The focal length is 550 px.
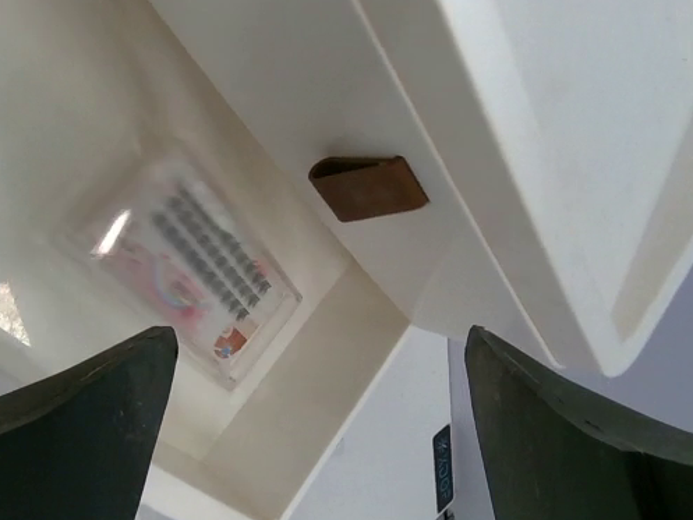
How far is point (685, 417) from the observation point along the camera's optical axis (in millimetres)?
444

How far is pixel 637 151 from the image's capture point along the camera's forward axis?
23.4 centimetres

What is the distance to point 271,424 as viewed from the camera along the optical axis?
0.925 feet

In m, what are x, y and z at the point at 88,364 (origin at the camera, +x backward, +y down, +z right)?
(-0.109, 0.021, -0.052)

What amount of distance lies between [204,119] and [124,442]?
0.176 m

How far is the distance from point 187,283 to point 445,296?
0.404ft

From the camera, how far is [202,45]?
17.0 centimetres

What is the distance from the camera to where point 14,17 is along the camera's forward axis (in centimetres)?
19.7

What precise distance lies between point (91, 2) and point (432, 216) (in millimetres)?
158

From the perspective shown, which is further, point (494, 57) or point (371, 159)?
point (371, 159)

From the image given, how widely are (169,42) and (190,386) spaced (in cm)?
16.3

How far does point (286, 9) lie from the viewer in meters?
0.138

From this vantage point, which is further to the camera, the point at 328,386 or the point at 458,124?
the point at 328,386

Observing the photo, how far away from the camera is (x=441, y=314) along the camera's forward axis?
0.828 feet

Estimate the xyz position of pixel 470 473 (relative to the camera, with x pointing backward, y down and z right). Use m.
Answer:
(-0.641, 0.254, 0.148)

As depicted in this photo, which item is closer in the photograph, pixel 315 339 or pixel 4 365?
pixel 4 365

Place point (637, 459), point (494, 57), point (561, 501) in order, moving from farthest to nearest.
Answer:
point (494, 57) → point (561, 501) → point (637, 459)

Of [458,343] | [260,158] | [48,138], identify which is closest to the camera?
[48,138]

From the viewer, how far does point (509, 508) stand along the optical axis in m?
0.110

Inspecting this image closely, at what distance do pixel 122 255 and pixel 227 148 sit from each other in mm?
72

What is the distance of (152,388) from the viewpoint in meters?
0.131

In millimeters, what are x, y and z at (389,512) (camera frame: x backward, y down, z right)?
(-562, 265, 45)

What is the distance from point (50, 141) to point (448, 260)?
16.0 centimetres
